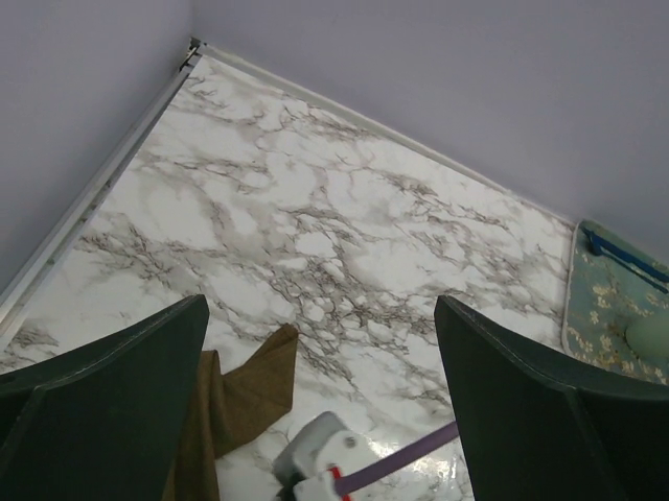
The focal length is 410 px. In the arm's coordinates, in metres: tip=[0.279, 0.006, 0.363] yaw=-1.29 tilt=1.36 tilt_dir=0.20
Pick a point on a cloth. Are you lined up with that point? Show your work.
Cloth: at (233, 406)
Spot straight below the gripper: (226, 408)
Offset right in the picture ~ 0.009 m
Offset up in the picture ~ 0.005 m
Picture right, in the arm's axes = (cos(yaw), sin(yaw)) = (cos(-1.29), sin(-1.29)) = (0.277, -0.961)
Picture up, in the arm's axes = (-sin(yaw), cos(yaw)) = (0.961, 0.277)
Move = offset right * picture right + offset up * picture up = 0.009 * (0.277, -0.961) + 0.005 * (0.961, 0.277) = (0.007, -0.007) m
Target = tip + move = (0.279, 0.006) + (0.007, -0.007) = (0.286, -0.001) m
Length of the move = sqrt(0.007**2 + (-0.007)**2) = 0.010 m
Lined up (within 0.02 m)? 0.010 < 0.02, so yes
